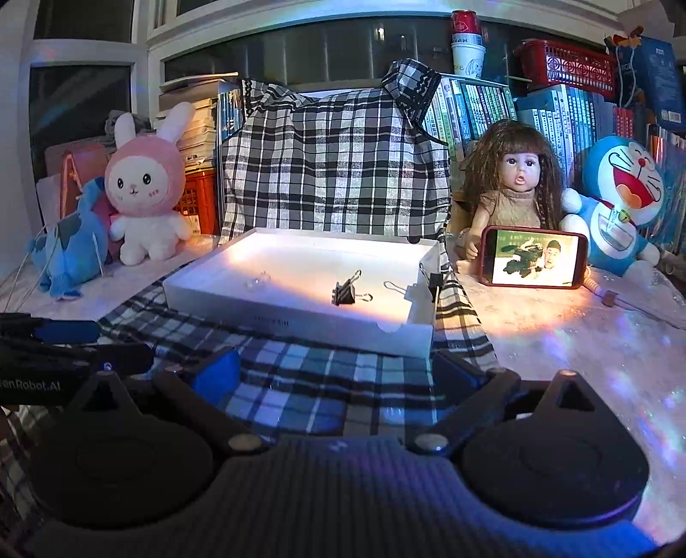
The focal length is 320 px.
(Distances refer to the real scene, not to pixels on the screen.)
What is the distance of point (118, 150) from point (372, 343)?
54.5 cm

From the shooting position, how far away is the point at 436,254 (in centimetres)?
41.2

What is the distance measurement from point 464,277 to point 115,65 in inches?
41.25

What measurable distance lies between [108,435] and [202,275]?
14.98 inches

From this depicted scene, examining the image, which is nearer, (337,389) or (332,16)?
(337,389)

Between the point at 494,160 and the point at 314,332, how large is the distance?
1.140 feet

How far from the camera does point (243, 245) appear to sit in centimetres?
49.7

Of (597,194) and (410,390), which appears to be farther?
(597,194)

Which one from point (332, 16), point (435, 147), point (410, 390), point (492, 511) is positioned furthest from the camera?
point (332, 16)

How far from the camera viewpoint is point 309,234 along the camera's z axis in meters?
0.506

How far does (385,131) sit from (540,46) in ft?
1.248

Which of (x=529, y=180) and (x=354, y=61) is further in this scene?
(x=354, y=61)

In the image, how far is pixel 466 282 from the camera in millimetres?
402

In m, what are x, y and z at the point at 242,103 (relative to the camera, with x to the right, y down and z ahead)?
(-0.180, -0.314, 0.517)

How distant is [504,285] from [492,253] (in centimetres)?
4.7

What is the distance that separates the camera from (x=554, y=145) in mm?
451

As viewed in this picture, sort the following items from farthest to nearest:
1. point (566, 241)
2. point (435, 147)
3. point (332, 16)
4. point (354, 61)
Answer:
point (354, 61) > point (332, 16) > point (435, 147) > point (566, 241)

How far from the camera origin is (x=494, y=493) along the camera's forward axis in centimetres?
3.9

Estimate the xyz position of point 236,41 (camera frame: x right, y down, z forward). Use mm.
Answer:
(-307, -689, 736)

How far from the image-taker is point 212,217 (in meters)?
0.609

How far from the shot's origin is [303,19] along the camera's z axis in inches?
24.87

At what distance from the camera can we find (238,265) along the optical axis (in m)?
0.461

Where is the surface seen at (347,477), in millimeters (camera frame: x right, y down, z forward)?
(1, 35, 47)
